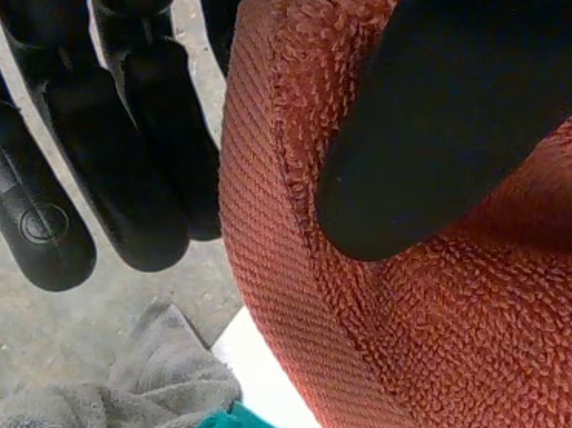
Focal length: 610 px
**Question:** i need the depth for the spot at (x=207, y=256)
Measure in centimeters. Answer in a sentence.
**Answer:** Looking through the camera, the spot at (x=207, y=256) is about 60.5 centimeters away.

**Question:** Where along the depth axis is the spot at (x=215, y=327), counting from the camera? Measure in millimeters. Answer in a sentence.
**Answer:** The spot at (x=215, y=327) has a depth from the camera of 617 millimeters.

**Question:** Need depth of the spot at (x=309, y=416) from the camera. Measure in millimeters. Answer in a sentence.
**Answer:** The spot at (x=309, y=416) appears at a camera distance of 363 millimeters.

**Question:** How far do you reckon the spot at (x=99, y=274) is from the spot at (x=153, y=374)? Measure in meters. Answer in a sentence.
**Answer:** Between the spot at (x=99, y=274) and the spot at (x=153, y=374), the distance is 0.119 meters.

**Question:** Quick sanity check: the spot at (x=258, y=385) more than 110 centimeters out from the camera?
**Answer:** nope

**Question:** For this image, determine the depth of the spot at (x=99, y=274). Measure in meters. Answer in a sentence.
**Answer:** In this image, the depth of the spot at (x=99, y=274) is roughly 0.583 meters.

